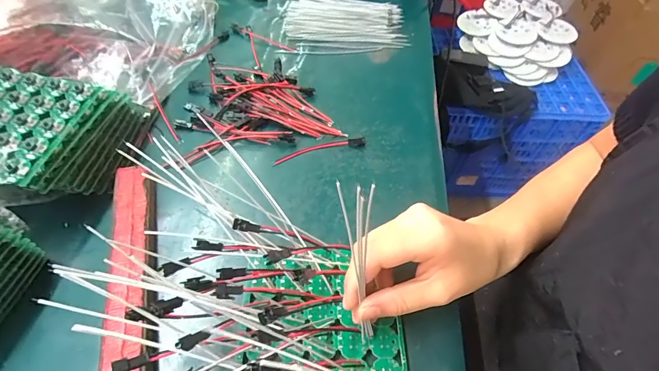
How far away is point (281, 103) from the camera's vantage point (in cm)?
42.1

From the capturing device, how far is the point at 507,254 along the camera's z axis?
27.8 cm

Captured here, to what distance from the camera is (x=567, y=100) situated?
38.96 inches

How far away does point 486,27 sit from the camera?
1.111 metres

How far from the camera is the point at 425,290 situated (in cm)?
24.8

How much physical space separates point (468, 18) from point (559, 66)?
301mm

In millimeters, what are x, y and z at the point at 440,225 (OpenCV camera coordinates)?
(73, 26, 243)

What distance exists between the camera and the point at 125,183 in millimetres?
334

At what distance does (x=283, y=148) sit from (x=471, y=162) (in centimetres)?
85.8

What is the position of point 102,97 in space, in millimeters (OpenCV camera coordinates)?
(-200, -78, 333)

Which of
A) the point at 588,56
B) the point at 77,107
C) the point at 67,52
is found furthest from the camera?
the point at 588,56

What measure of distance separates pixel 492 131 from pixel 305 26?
675 mm

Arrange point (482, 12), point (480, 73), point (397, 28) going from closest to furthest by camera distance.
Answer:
point (397, 28), point (480, 73), point (482, 12)

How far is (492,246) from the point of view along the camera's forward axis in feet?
0.866

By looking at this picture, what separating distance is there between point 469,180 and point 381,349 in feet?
3.253

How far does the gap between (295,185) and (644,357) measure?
0.279m

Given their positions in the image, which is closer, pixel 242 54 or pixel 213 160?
pixel 213 160

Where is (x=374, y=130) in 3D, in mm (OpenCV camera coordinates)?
(50, -61, 413)

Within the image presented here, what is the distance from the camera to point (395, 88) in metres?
0.450

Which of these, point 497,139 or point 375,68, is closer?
point 375,68

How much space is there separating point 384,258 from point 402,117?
226 millimetres

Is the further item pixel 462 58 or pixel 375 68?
pixel 462 58

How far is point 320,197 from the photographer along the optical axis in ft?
1.170
